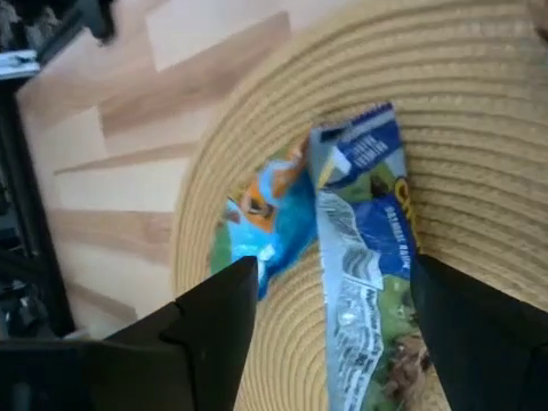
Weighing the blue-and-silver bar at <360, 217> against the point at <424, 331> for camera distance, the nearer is the point at <424, 331>.
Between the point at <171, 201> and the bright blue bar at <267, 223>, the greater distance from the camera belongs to the point at <171, 201>.
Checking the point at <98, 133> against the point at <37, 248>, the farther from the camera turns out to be the point at <37, 248>.
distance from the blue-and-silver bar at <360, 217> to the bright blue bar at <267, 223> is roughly 2 inches
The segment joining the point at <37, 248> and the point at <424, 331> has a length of 21 inches.
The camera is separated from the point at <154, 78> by 10 inches.
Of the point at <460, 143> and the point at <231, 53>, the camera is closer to the point at <460, 143>.
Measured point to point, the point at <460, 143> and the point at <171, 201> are 8 inches apart.
